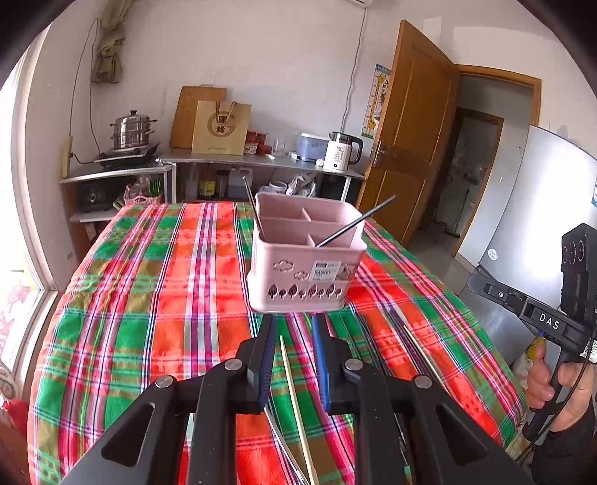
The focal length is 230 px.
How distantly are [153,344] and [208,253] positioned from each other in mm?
208

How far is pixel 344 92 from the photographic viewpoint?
4.436 ft

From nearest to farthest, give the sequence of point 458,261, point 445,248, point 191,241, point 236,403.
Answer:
point 236,403 < point 191,241 < point 458,261 < point 445,248

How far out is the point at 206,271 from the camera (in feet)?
1.164

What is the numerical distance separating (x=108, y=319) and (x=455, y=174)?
4050 mm

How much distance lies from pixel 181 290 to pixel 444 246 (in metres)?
3.356

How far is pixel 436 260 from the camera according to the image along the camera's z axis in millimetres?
2327

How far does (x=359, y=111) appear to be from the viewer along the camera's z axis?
4.836 ft

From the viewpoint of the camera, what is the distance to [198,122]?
1.003 metres

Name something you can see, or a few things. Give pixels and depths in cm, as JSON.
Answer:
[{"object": "plaid tablecloth", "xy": [149, 299], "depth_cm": 27.3}, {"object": "pink caddy", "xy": [306, 257], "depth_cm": 28.0}, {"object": "pale chopstick", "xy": [294, 403], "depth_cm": 21.0}]

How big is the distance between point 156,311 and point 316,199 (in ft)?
0.932

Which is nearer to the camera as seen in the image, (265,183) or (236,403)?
(236,403)

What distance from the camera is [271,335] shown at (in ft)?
0.331

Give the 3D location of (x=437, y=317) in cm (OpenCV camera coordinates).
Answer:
(26.8, 10.6, 36.7)

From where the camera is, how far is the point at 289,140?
4.844 ft

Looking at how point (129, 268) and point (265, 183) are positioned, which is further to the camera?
point (265, 183)

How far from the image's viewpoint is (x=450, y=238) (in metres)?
3.164

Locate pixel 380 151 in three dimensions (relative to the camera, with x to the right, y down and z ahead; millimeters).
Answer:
(531, -689, 1258)
